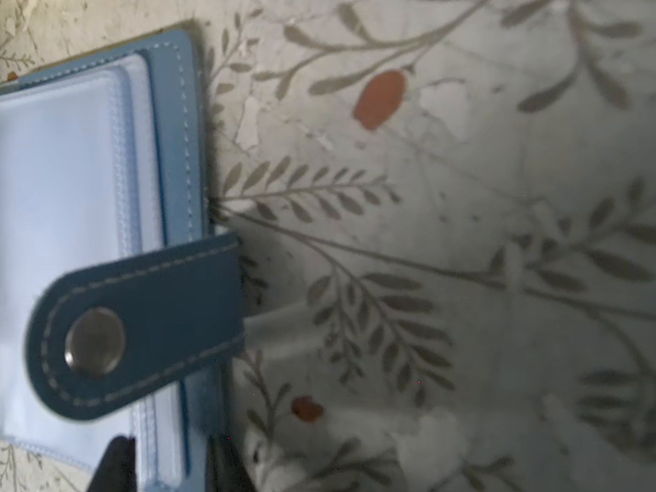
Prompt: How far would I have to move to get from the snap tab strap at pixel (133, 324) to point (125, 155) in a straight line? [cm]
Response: 4.5 centimetres.

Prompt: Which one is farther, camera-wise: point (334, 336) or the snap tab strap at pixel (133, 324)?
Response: Point (334, 336).

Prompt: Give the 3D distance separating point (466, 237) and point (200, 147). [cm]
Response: 5.3 centimetres.

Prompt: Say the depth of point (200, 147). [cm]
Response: 9.8 centimetres.

